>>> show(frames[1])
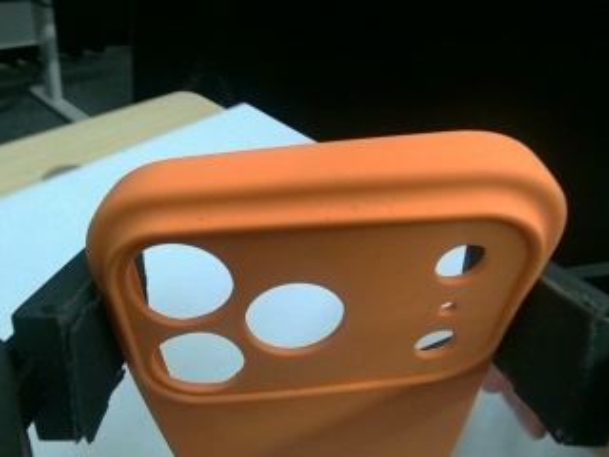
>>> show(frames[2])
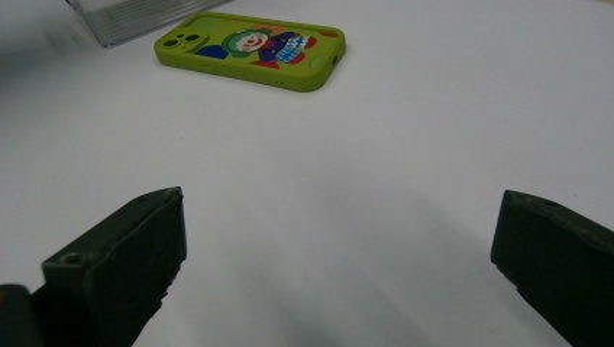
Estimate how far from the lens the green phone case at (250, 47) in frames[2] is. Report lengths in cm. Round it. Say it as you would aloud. Twenty-five centimetres.
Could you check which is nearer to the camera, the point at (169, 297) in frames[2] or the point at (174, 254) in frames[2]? The point at (174, 254) in frames[2].
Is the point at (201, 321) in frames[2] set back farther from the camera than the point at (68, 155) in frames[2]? No.
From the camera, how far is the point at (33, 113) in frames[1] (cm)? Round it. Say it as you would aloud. One hundred fifty-one centimetres.
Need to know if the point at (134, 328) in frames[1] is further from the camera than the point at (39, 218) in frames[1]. No.
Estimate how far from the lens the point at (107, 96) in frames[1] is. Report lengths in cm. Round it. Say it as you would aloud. One hundred seventy-five centimetres.
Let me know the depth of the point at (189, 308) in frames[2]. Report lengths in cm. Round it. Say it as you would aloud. Fourteen centimetres.
